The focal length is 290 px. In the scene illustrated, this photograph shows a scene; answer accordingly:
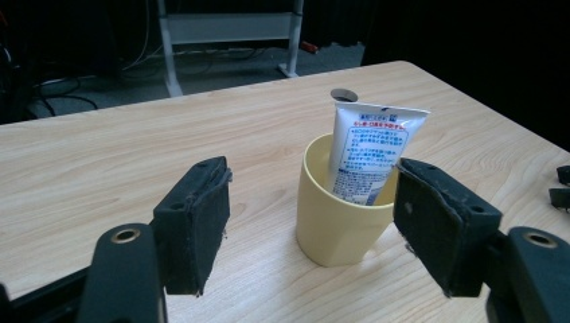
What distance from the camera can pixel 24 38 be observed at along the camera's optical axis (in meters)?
1.431

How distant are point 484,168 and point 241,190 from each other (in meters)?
0.340

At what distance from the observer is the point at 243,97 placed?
46.9 cm

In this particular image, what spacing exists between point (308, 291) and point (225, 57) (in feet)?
6.339

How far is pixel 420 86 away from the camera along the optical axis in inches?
22.51

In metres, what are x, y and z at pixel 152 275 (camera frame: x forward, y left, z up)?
(0.053, 0.024, -0.021)

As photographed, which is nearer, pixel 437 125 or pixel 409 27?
pixel 437 125

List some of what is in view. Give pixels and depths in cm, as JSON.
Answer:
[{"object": "tube", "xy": [370, 152], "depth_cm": 20.2}, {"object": "mug", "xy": [340, 213], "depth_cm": 20.8}]

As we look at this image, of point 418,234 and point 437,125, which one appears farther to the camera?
point 437,125

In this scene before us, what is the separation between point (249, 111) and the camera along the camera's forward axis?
1.456ft

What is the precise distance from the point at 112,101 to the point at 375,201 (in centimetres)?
156.0

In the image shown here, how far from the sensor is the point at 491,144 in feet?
1.487

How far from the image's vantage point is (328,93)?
51.1 cm

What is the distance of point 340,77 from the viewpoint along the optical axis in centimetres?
56.2

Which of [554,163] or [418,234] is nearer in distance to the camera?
[418,234]

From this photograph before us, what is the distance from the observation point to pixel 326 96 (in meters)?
0.505

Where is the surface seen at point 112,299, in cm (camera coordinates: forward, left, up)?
(4.8, 2.9, -2.3)

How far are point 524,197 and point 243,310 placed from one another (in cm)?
37.8
